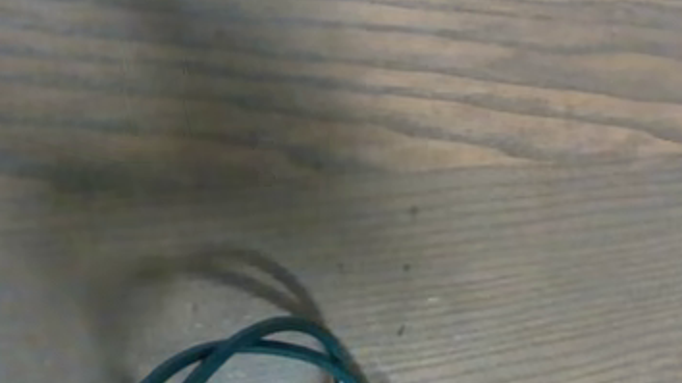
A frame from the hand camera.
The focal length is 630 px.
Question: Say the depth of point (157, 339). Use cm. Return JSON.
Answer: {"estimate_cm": 20.8}

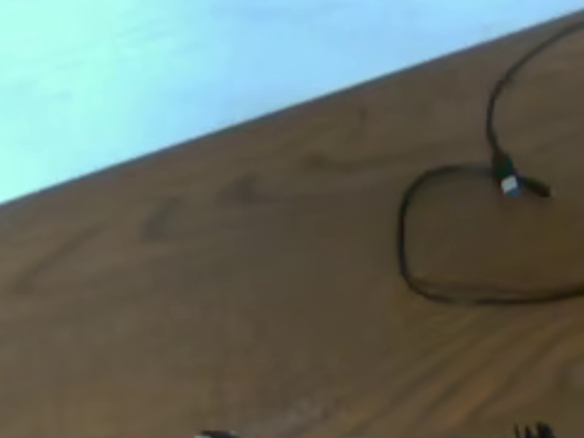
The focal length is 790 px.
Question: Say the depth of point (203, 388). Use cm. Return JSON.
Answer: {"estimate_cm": 65.3}

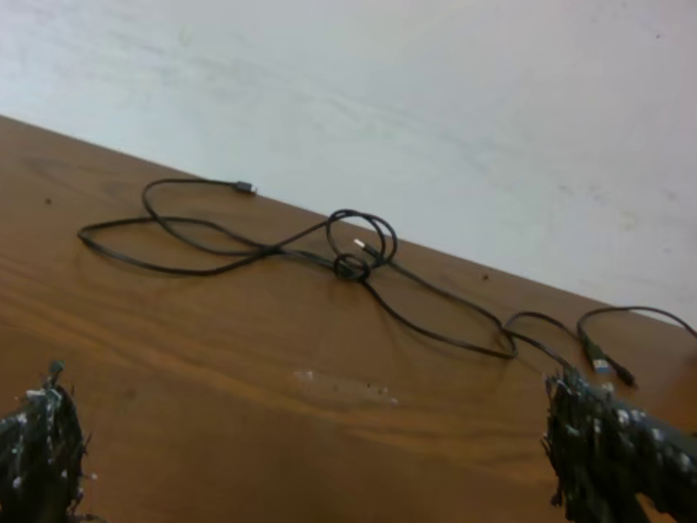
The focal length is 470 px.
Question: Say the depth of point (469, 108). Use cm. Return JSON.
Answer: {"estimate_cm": 57.0}

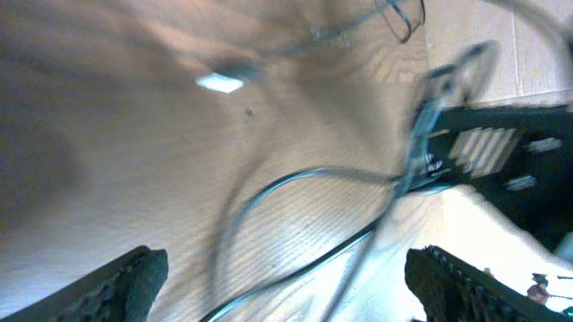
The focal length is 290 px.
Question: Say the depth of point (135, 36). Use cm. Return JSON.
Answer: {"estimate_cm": 13.9}

